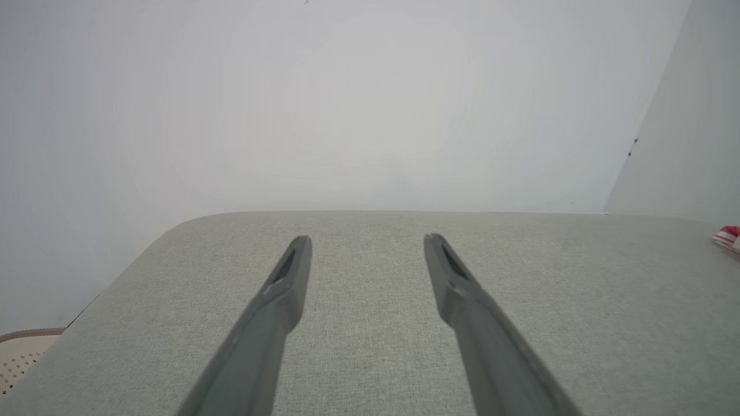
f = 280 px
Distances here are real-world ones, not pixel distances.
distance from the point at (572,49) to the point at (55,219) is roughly 102.4 centimeters
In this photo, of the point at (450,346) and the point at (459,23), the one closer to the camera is the point at (450,346).
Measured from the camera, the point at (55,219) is 52.8 centimeters away.
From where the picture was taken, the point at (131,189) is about 53.0 centimeters away.
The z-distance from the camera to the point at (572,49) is 47.4 centimeters.
